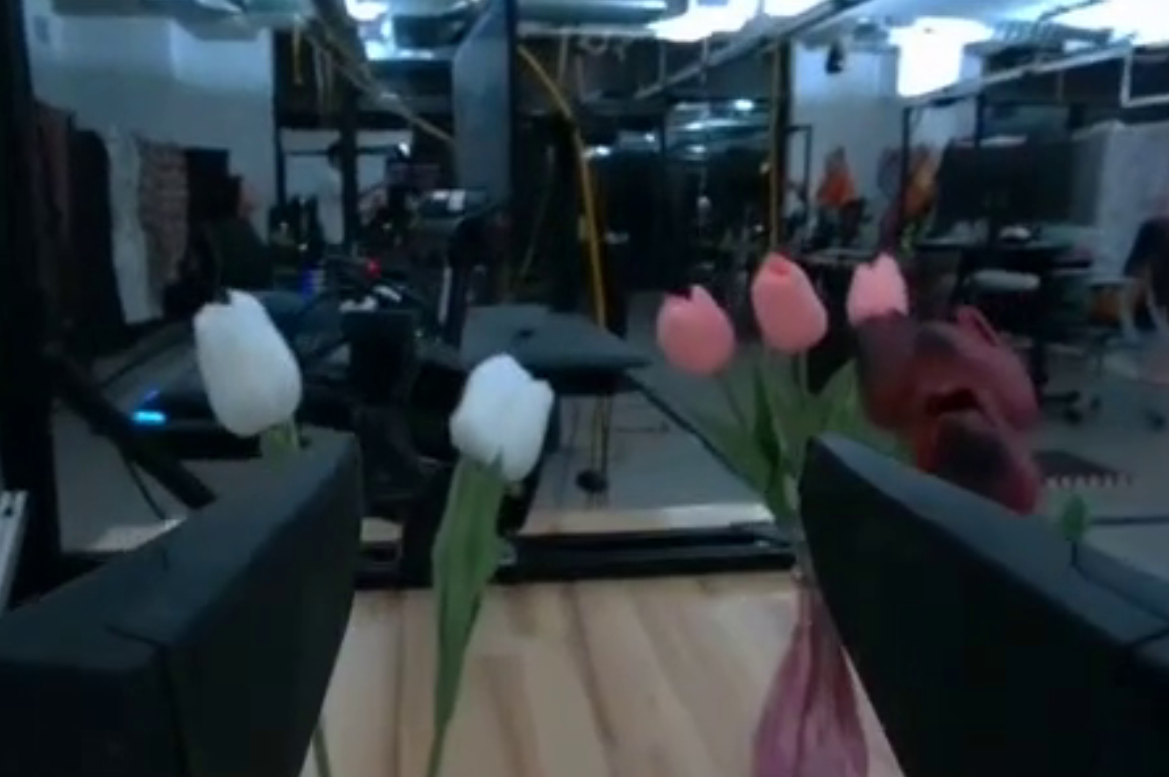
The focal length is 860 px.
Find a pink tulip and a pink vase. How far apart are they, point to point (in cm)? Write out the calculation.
Pink tulip: at (692, 329), depth: about 45.6 cm
Pink vase: at (807, 738), depth: about 50.6 cm
Gap in the image plane: about 25.7 cm
Depth gap = 50.6 - 45.6 = 5.0 cm
Distance = sqrt(gap in the image plane^2 + depth gap^2) = sqrt(25.7^2 + 5.0^2) = 26.2 cm
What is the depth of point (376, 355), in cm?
60.1
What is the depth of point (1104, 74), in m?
5.15
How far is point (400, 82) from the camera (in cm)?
540.2
